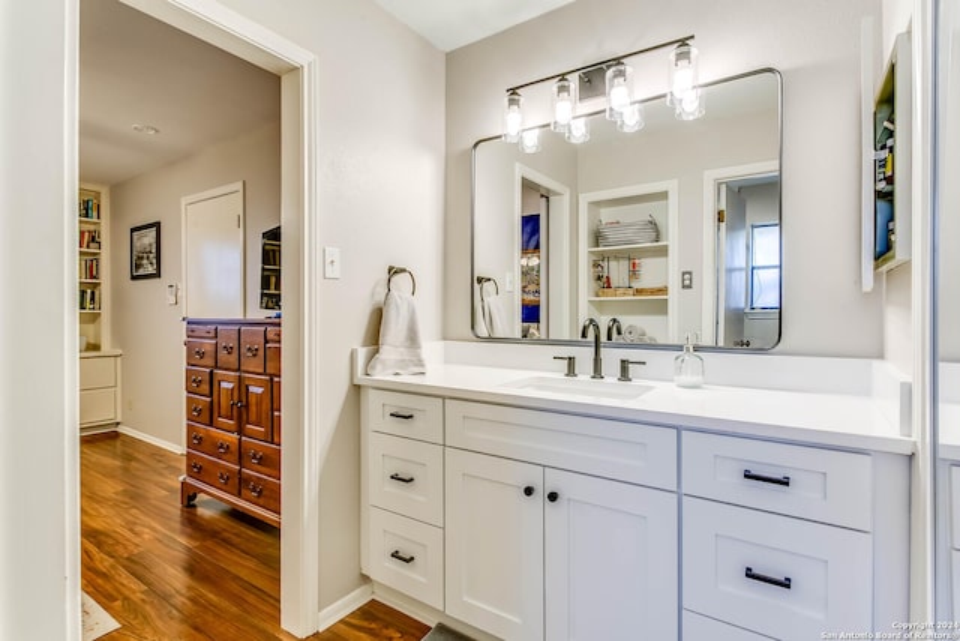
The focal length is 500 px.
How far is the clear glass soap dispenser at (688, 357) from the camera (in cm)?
169.4
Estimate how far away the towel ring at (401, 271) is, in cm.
208.9
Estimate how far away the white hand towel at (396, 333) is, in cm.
197.0
